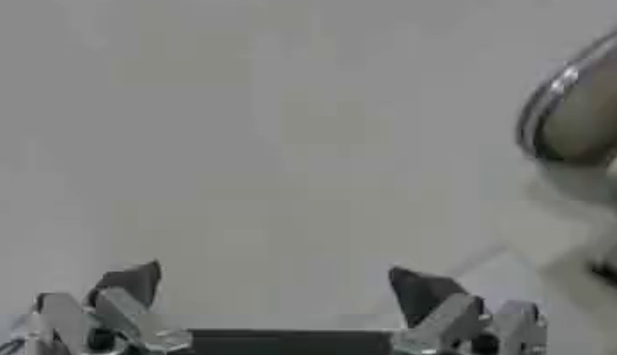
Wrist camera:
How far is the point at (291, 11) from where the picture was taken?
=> Somewhere near 0.652 meters.
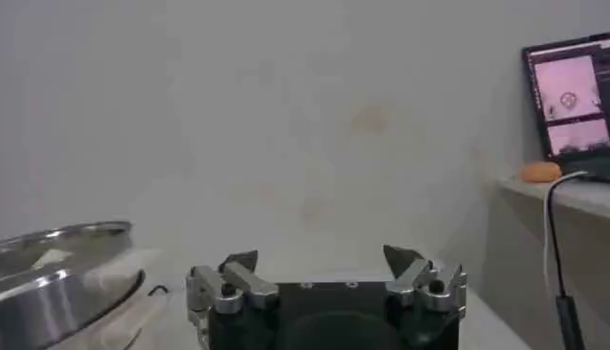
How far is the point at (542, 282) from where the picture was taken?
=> Somewhere near 0.667 meters.
